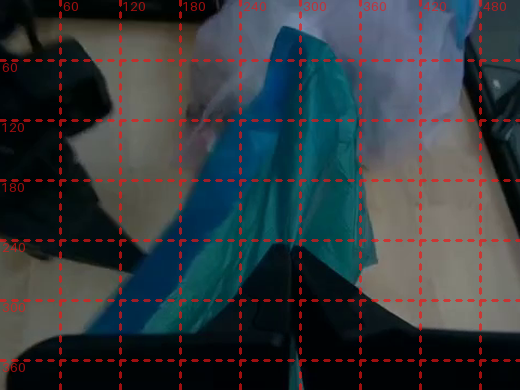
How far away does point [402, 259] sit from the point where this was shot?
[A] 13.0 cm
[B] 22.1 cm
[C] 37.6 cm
C
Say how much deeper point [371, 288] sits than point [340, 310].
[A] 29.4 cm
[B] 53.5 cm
A
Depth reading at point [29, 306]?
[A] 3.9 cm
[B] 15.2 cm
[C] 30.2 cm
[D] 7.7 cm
C
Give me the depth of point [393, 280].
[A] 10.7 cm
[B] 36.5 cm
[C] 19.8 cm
B
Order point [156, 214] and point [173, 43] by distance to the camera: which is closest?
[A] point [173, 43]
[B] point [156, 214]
B
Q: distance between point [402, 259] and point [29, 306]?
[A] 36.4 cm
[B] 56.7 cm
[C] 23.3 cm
A
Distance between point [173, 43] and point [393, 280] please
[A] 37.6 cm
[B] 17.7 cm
A
